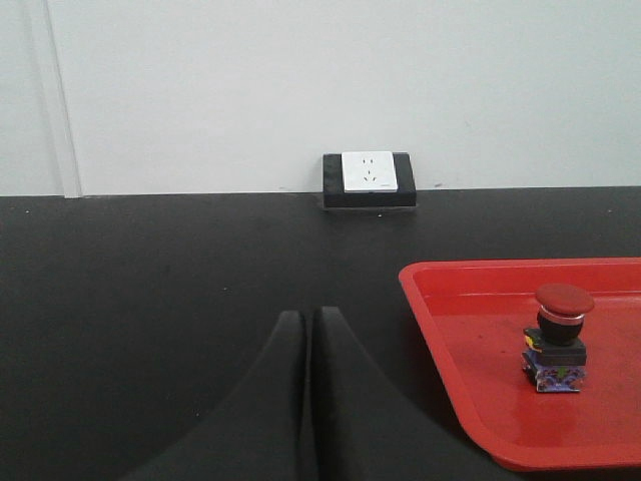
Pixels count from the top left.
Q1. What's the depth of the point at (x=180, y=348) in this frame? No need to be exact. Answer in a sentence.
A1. From where the picture was taken, the point at (x=180, y=348) is about 44 cm away.

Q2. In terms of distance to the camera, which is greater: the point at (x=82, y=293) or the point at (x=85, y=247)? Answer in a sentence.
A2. Between the point at (x=85, y=247) and the point at (x=82, y=293), the one that lies farther from the camera is the point at (x=85, y=247).

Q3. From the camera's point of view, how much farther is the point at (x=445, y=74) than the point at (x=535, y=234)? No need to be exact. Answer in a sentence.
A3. The additional distance from the camera to the point at (x=445, y=74), beyond the point at (x=535, y=234), is 13 cm.

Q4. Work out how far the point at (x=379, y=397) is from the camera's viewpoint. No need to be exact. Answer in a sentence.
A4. The distance between the camera and the point at (x=379, y=397) comes out to 8 cm.

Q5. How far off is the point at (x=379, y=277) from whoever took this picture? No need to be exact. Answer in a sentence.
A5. Looking through the camera, the point at (x=379, y=277) is about 56 cm away.

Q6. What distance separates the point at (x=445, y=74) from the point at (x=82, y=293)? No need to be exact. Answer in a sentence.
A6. The point at (x=82, y=293) lies at a distance from the point at (x=445, y=74) of about 62 cm.

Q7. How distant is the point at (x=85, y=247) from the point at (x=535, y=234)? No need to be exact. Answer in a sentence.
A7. The straight-line distance between the point at (x=535, y=234) and the point at (x=85, y=247) is 60 cm.

